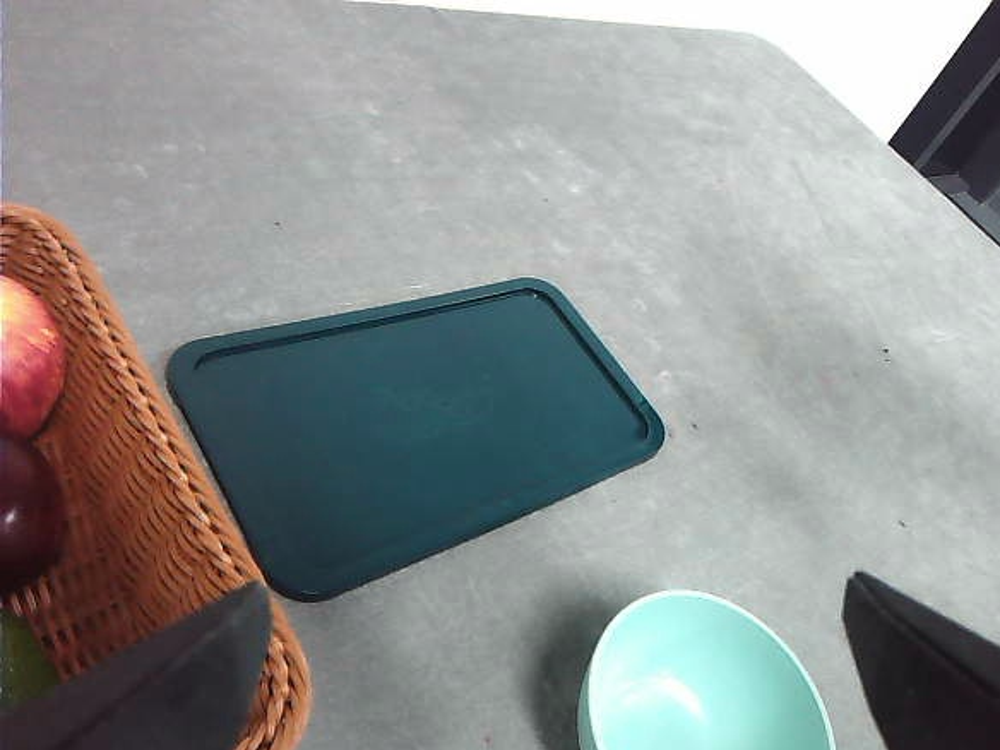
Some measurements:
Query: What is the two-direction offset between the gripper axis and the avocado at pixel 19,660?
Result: 18.3 cm left, 9.9 cm down
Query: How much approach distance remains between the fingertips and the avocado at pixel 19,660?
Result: Approximately 11.1 cm
